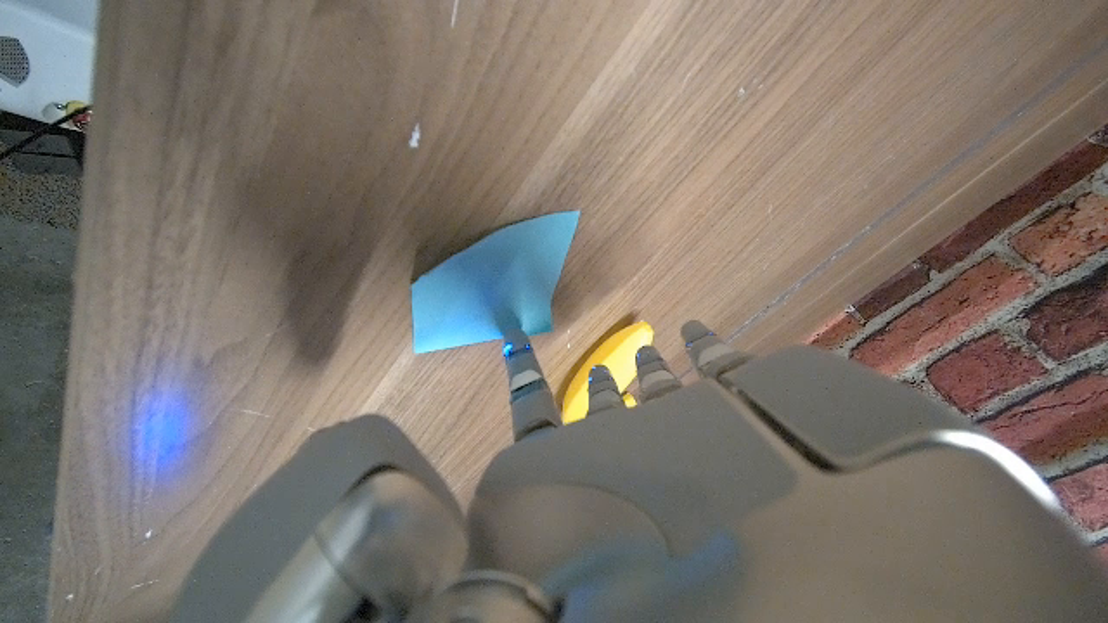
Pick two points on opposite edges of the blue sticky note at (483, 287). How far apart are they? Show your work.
Actual size: about 7.6 cm
Edge pixels: (411, 303), (562, 270)
Size in the image = sqrt((562 - 411)^2 + (303 - 270)^2) = 155 px
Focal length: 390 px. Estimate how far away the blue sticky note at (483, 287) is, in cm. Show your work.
Depth = focal length * actual size / size in the image = 390 * 7.6 / 155 = 19.1 cm
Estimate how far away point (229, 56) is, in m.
0.089
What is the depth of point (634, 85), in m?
0.141
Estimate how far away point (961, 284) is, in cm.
48.1
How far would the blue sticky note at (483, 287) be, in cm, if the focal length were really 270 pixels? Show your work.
Depth = focal length * actual size / size in the image = 270 * 7.6 / 155 = 13.2 cm
